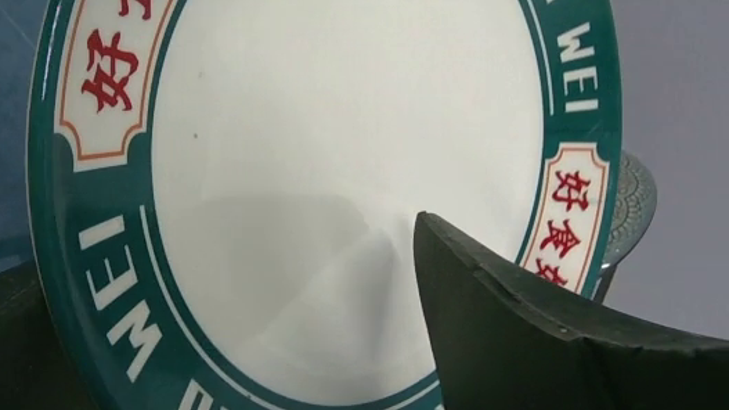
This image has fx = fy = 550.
Is the teal-rimmed white plate near (300,71) less than 20 millimeters away from the gripper tips or not? no
